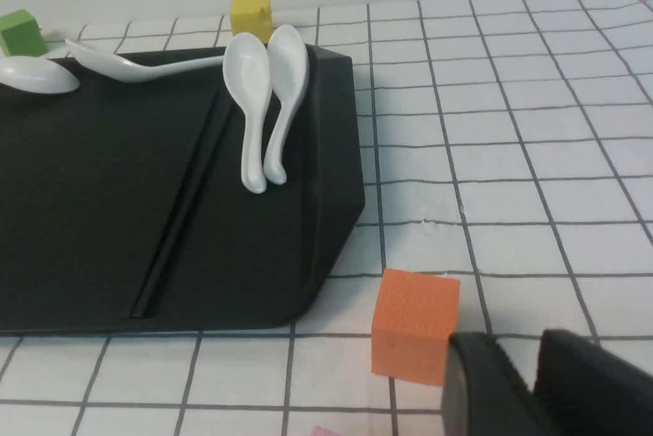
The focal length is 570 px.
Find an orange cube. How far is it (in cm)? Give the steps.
Pixel: (415, 322)
Endpoints: (403, 380), (423, 273)
Span in the image = sqrt((423 - 403)^2 + (380 - 273)^2) = 109 px
Physical span ≈ 5.0 cm
Distance from the camera = focal length * physical span / span in the image = 570 * 5.0 / 109 = 26.1 cm
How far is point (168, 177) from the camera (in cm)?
39.3
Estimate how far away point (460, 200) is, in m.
0.35
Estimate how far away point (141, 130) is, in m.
0.44
